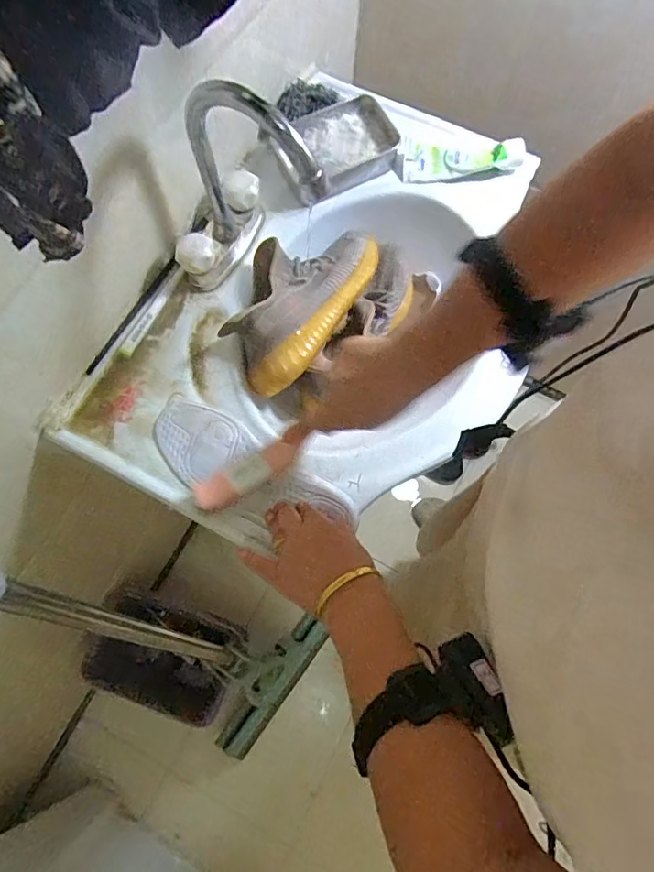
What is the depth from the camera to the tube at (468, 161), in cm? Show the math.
Edge pixels: (396, 160), (524, 160)
Actual size across the line of sight: about 16.3 cm
Size in the image = 524 - 396 = 128 px
Focal length: about 510 px
Depth = focal length * actual size / size in the image = 510 * 16.3 / 128 = 64.9 cm
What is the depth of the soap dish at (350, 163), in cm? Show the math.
Edge pixels: (371, 96), (315, 202)
Actual size across the line of sight: about 15.5 cm
Size in the image = sqrt((371 - 315)^2 + (202 - 96)^2) = 120 px
Depth = focal length * actual size / size in the image = 510 * 15.5 / 120 = 65.9 cm
